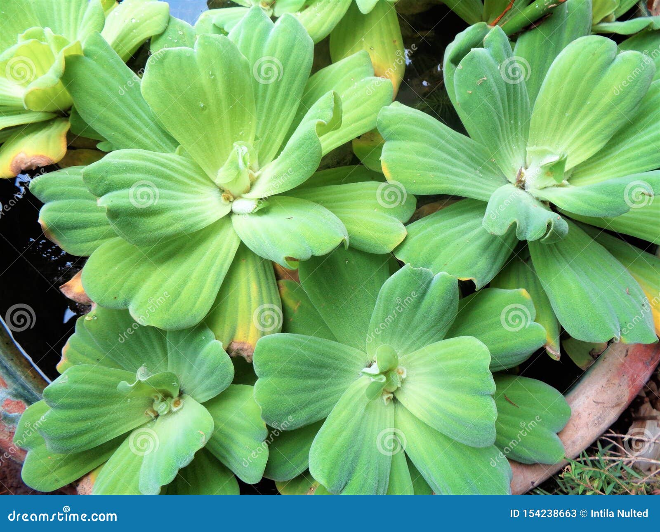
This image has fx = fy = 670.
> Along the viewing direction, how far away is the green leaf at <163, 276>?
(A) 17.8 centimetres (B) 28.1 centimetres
(B) 28.1 centimetres
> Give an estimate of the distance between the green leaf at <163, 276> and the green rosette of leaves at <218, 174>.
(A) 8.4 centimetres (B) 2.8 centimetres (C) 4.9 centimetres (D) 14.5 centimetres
(C) 4.9 centimetres
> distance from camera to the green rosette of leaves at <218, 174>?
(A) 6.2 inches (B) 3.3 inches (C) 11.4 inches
(C) 11.4 inches
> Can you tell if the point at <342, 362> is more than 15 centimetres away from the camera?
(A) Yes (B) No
(A) Yes
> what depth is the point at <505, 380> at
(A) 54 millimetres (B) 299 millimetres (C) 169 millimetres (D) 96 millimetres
(B) 299 millimetres
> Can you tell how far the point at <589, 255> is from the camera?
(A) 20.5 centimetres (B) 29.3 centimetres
(B) 29.3 centimetres
